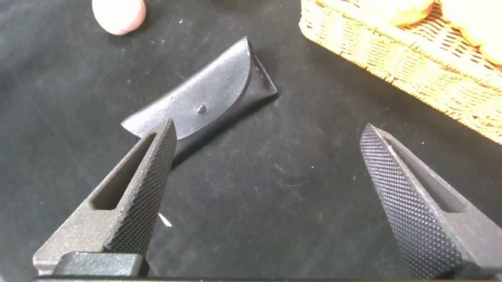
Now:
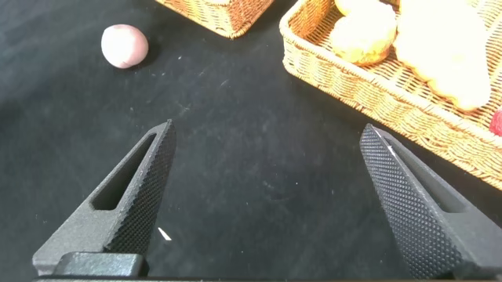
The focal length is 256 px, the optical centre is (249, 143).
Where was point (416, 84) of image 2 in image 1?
[463, 50]
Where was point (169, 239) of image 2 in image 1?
[170, 225]
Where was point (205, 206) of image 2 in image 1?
[209, 190]
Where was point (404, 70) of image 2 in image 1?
[449, 33]
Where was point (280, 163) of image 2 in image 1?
[294, 143]
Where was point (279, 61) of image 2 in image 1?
[295, 23]
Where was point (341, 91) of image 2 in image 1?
[369, 58]
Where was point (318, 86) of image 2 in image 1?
[341, 53]
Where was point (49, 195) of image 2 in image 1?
[45, 174]
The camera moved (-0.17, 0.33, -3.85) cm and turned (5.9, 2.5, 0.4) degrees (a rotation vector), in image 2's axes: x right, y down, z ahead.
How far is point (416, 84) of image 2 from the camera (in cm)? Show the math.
Match in image 1: (463, 50)
Lens distortion: small
With the camera's turn undone = (463, 50) rotated by (-5.9, -2.5, -0.4) degrees = (438, 80)
Disparity in x = 438 - 416 = 22 px
Pixels from centre = 438 - 249 = 189 px
Depth = (focal length * move right - pixels from centre * move ahead) / disparity = (256 * (-0.17) - 189 * (-3.85)) / 22 = (-43.52 - (-727.65)) / 22 = 684.13 / 22 = 31.1 cm
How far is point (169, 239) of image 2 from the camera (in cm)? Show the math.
Match in image 1: (170, 225)
Lens distortion: small
With the camera's turn undone = (170, 225) rotated by (-5.9, -2.5, -0.4) degrees = (155, 257)
Disparity in y = 257 - 239 = 18 px
Pixels from centre = 257 - 143 = 114 px
Depth = (focal length * move down - pixels from centre * move ahead) / disparity = (256 * 0.33 - 114 * (-3.85)) / 18 = (84.48 - (-438.9)) / 18 = 523.38 / 18 = 29.1 cm
